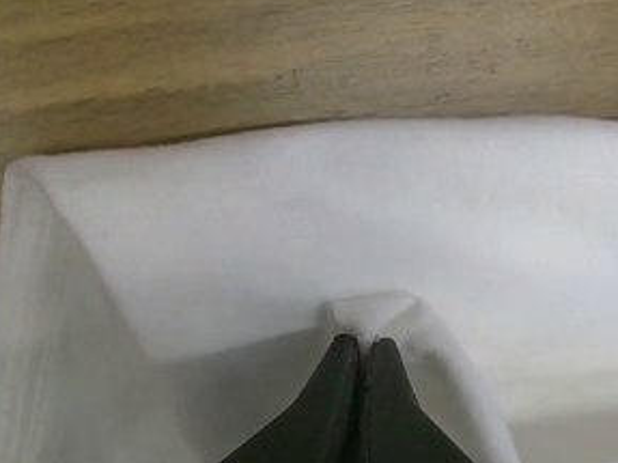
the surface at (102, 145) depth estimate	16cm.
distance from the surface at (552, 22) to the surface at (89, 7)	10cm.
estimated depth of the surface at (552, 22)	18cm.
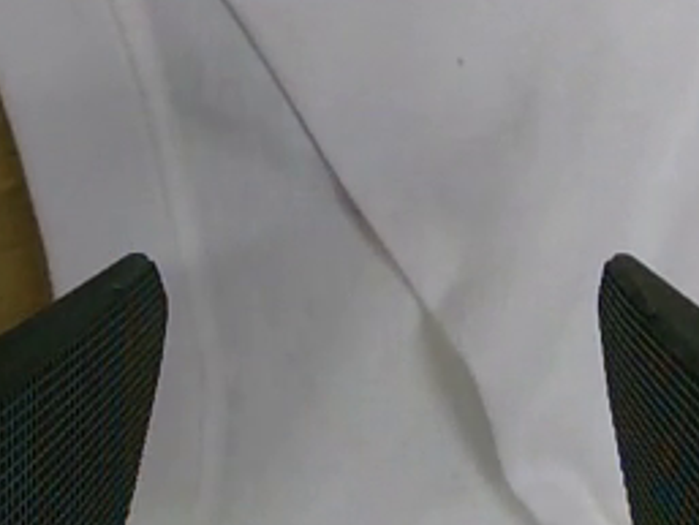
the surface at (330, 267) depth estimate	22cm.
distance from the surface at (684, 406) to the surface at (463, 477)	14cm.
estimated depth of the surface at (684, 406)	10cm.
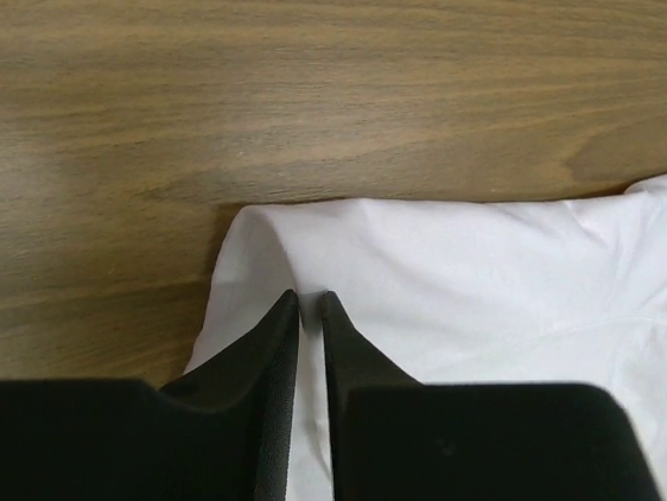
the surface at (255, 87) depth estimate	15cm.
distance from the surface at (64, 289) to the surface at (331, 248)	9cm.
estimated depth of the surface at (331, 248)	17cm.
